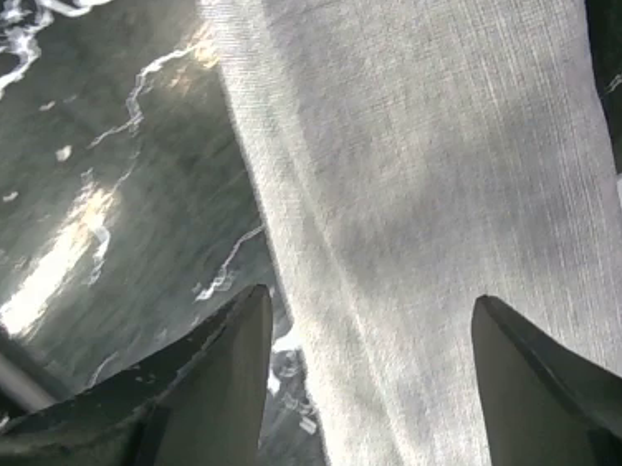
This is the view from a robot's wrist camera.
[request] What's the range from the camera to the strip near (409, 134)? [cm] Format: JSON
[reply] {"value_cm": 15.2}
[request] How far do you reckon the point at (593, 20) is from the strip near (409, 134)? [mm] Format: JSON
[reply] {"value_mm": 51}
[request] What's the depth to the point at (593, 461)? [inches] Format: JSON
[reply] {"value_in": 2.6}
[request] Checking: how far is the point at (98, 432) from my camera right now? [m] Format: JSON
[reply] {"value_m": 0.075}
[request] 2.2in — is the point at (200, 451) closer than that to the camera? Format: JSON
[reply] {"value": false}
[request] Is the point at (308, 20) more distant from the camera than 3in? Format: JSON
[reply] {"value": true}
